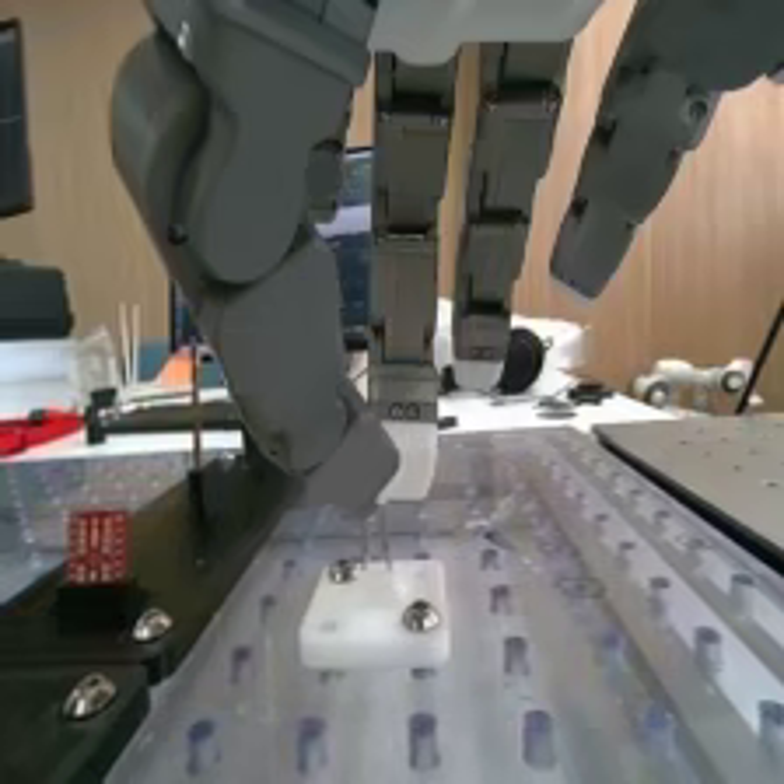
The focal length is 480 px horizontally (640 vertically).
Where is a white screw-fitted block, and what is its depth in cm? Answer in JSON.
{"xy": [365, 638], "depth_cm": 12.3}
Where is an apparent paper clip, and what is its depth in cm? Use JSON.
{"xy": [383, 533], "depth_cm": 20.1}
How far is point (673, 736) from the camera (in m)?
0.098
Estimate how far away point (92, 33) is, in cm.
260.5
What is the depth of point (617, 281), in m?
2.433
